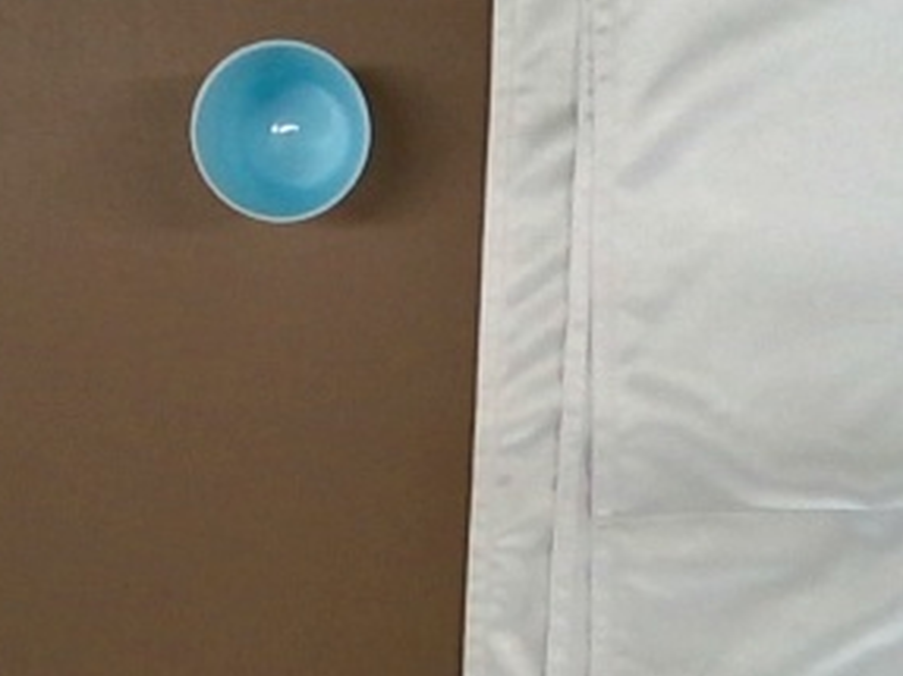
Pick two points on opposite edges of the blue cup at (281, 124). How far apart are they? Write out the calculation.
Real span ≈ 8.2 cm
Edge pixels: (281, 42), (281, 221)
Span in the image = 221 - 42 = 179 px
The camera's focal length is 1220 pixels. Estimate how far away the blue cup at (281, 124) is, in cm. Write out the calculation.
Depth = focal length × real span / span in the image = 1220 × 8.2 / 179 = 55.9 cm
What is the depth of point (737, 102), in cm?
58.0
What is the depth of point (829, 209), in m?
0.583
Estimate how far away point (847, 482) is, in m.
0.596
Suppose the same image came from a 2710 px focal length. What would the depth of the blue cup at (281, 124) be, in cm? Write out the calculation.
Depth = focal length × real span / span in the image = 2710 × 8.2 / 179 = 124.1 cm
